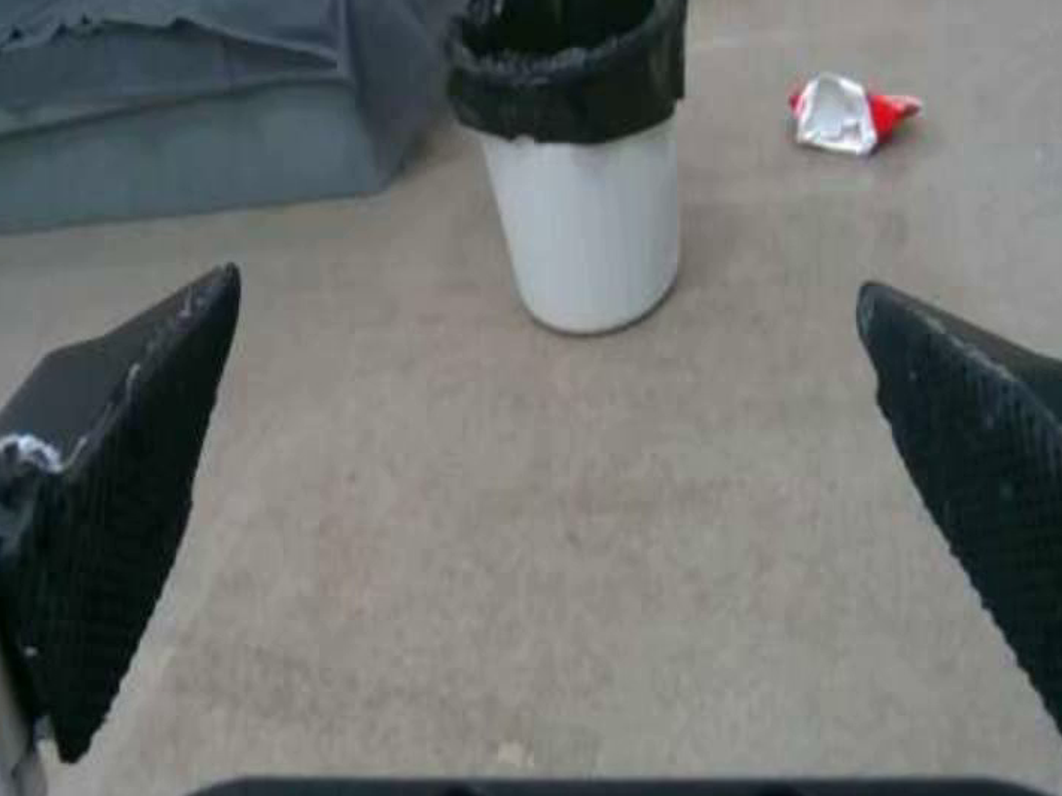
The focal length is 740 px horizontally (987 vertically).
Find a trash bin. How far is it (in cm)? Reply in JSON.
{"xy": [549, 94], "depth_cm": 68.6}
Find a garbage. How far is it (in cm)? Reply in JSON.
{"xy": [843, 117], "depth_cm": 93.4}
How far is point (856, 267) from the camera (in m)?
0.787
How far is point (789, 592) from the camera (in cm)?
55.7
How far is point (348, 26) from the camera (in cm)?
107.2
